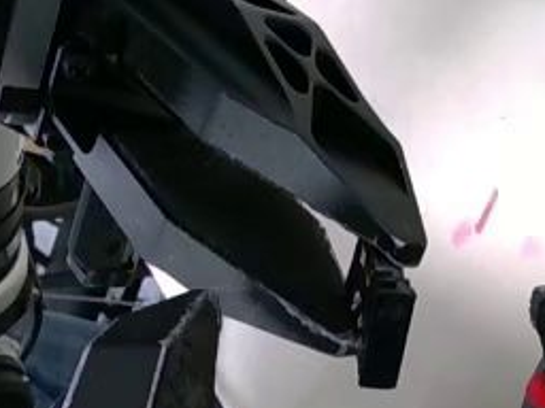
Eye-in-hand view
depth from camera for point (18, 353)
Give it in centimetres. Maybe 31.1 cm.
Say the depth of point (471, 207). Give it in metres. That's 0.248 m.
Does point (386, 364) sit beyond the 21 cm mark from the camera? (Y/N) N.
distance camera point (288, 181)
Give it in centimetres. Depth: 10.5 cm.
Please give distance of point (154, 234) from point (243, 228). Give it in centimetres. Looks like 1.5 cm.
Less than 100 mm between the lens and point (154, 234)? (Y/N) N.
